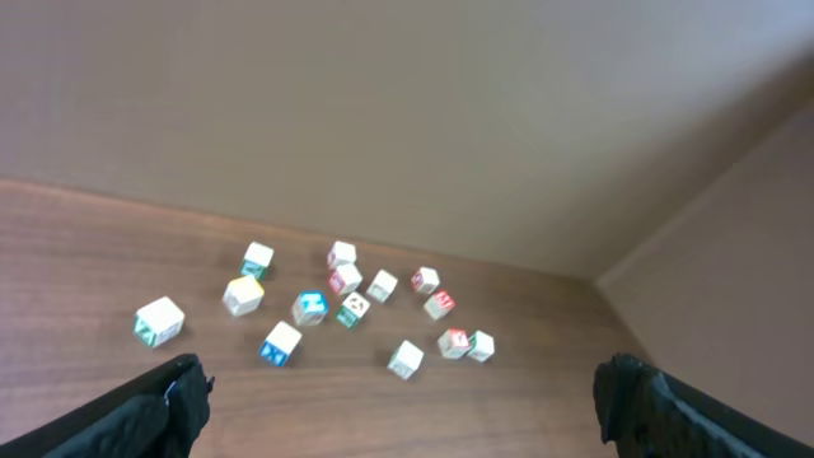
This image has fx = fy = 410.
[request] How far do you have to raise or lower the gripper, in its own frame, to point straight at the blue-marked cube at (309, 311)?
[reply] Go 23.6 centimeters down.
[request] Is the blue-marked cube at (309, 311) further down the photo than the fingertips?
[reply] No.
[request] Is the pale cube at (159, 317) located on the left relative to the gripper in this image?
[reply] Yes
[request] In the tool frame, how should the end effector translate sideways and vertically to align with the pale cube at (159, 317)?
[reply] The gripper should go 24.1 centimeters left and 18.0 centimeters down.
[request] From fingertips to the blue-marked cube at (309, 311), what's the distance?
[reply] It measures 42.6 centimeters.
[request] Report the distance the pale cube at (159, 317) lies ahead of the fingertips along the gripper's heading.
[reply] 24.9 centimeters more.
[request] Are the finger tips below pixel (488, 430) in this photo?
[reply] No.
